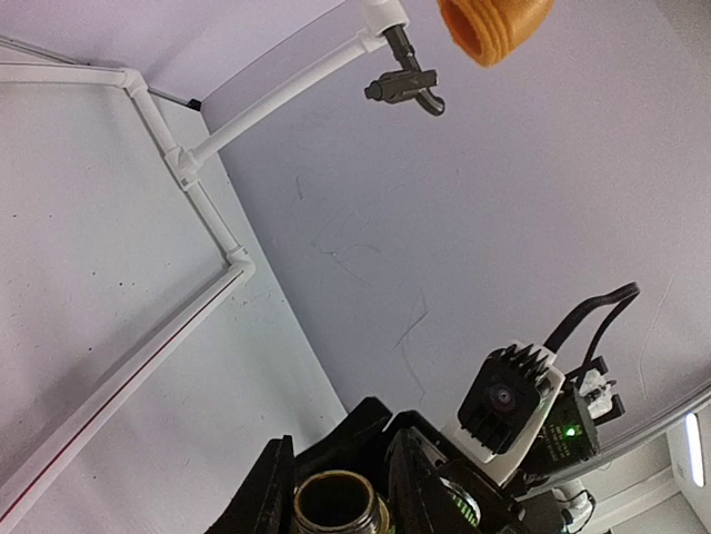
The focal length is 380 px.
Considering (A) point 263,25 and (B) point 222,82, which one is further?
(B) point 222,82

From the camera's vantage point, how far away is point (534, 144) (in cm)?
59.0

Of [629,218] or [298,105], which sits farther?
[298,105]

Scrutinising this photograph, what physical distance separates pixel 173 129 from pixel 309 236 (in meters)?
0.324

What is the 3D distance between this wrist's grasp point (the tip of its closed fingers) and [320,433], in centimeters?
53.6

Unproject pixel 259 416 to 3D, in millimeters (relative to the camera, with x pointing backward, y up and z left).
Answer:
(-472, -211, 117)

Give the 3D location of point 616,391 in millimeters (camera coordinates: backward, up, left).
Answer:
(-572, -253, -521)

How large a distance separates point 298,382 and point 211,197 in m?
0.349

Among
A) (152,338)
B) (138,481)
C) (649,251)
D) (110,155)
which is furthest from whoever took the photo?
(649,251)

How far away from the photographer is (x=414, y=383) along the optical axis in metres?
0.681

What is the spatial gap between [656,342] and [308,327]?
0.686 meters

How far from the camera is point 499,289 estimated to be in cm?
63.0

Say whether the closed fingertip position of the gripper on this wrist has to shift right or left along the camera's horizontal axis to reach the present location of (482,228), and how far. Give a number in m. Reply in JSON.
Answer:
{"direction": "right", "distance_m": 0.239}

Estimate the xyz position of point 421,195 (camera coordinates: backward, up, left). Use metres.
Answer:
(-0.657, 0.115, -0.134)

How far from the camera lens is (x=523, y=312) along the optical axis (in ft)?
2.032

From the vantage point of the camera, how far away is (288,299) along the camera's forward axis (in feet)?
2.381

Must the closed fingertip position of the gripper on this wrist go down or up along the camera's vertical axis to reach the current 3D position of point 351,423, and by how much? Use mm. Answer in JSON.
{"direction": "down", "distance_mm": 38}

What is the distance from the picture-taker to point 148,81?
60.9 centimetres

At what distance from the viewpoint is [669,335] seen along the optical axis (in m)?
0.532

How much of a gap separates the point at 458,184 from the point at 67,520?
27.43 inches

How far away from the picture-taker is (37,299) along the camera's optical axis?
0.265 m

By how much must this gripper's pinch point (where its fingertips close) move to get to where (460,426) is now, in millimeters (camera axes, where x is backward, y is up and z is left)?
(-97, -41, -63)

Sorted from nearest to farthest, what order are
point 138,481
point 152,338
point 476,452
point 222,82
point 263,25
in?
point 476,452
point 138,481
point 152,338
point 263,25
point 222,82

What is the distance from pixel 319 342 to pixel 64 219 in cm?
50.0

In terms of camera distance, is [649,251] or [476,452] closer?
[476,452]

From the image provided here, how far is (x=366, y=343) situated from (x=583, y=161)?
1.718ft

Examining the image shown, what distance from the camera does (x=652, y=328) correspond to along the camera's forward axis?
54.4cm
